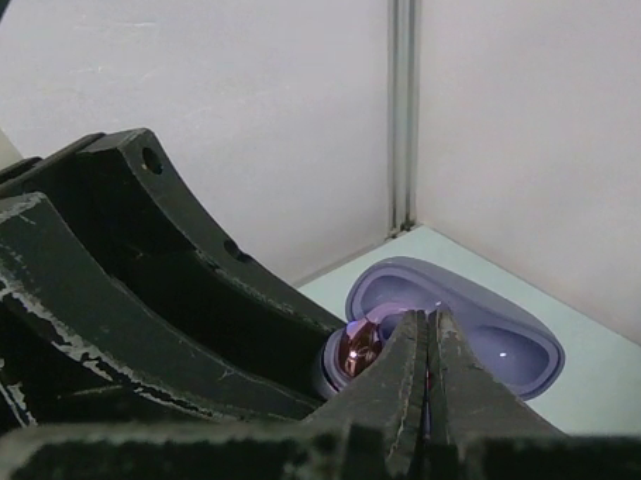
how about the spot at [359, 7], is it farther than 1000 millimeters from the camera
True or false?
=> false
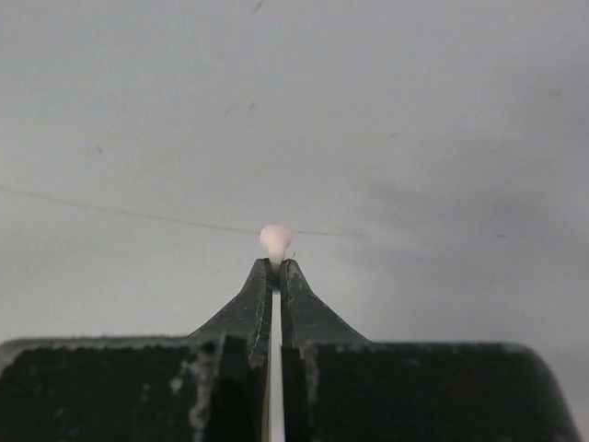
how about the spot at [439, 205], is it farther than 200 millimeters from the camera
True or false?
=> true
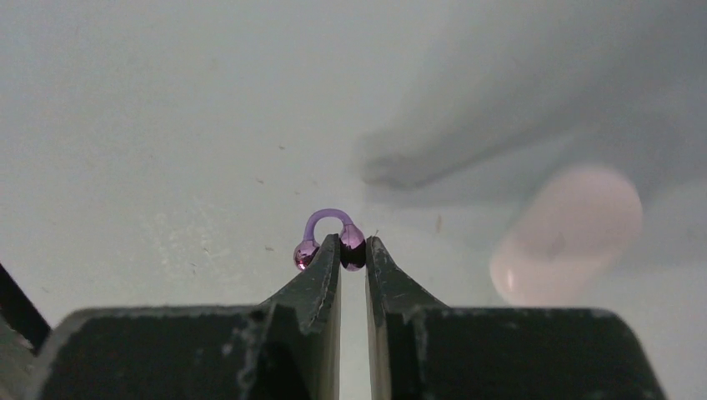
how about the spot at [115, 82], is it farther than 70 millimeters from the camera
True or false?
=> true
